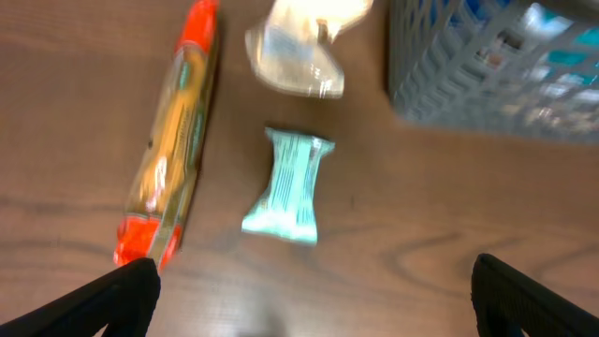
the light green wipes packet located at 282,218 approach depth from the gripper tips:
21.0 cm.
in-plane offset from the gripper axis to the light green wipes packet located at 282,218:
Left by 2.1 cm, down by 12.7 cm.
